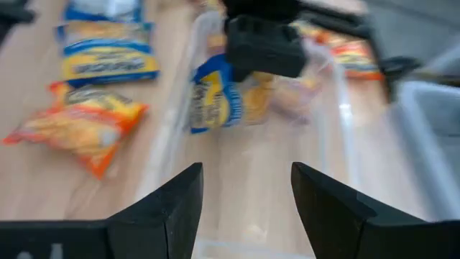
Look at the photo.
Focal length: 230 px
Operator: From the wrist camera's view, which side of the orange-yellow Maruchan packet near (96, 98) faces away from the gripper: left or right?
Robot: left
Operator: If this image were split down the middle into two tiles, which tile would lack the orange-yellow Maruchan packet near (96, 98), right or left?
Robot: right
